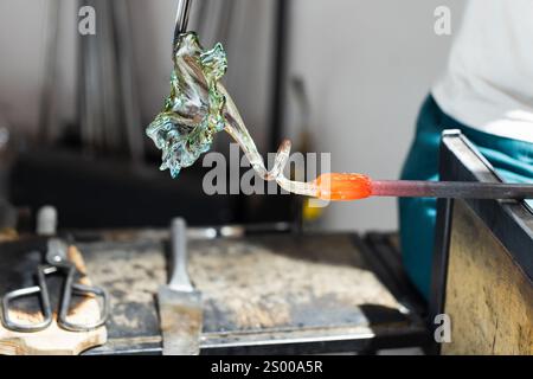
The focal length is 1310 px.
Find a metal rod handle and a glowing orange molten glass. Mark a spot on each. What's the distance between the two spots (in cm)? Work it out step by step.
Metal rod handle: pixel (179, 256), depth ≈ 202.1 cm
Glowing orange molten glass: pixel (342, 186), depth ≈ 159.7 cm
Difference in the image plane ≈ 25.2 cm
Depth difference = 202.1 - 159.7 = 42.4 cm
Straight-line distance = sqrt(difference in the image plane^2 + depth difference^2) = sqrt(25.2^2 + 42.4^2) = 49.3 cm
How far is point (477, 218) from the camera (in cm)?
175.3
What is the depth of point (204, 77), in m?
1.57
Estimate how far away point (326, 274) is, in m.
2.04
